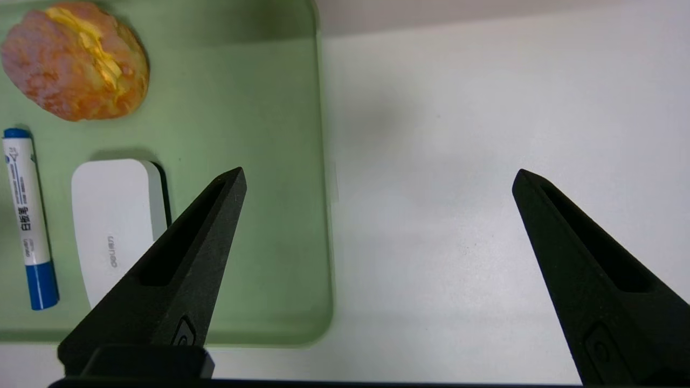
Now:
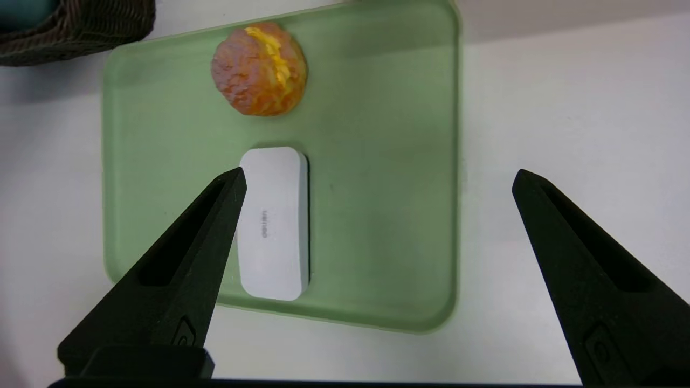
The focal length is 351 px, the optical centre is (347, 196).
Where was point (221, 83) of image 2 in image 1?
[20, 84]
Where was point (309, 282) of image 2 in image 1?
hidden
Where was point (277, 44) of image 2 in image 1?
[96, 32]
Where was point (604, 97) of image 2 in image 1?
[461, 99]
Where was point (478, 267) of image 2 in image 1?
[355, 273]
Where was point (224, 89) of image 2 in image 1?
[27, 92]
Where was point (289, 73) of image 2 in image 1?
[119, 70]
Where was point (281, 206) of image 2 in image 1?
[130, 229]
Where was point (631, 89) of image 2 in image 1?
[483, 91]
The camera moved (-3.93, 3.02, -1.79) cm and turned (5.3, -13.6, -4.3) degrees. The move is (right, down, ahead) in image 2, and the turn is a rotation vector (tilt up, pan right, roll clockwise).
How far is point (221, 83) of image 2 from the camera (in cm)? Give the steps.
Same point in image 1: (20, 84)
Lens distortion: small
Corrected for the turn = (20, 84) rotated by (-5.3, 13.6, 4.3) degrees = (161, 116)
Disparity in x = 161 - 221 = -60 px
Pixels from centre = 161 - 347 = -186 px
Depth = (focal length * move right - pixels from centre * move ahead) / disparity = (351 * (-3.93) - (-186) * (-1.79)) / (-60) = (-1379.43 - 332.94) / (-60) = -1712.37 / (-60) = 28.5 cm
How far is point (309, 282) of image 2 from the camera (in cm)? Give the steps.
Same point in image 1: hidden, so can't triangulate
Estimated depth ≈ 31.6 cm
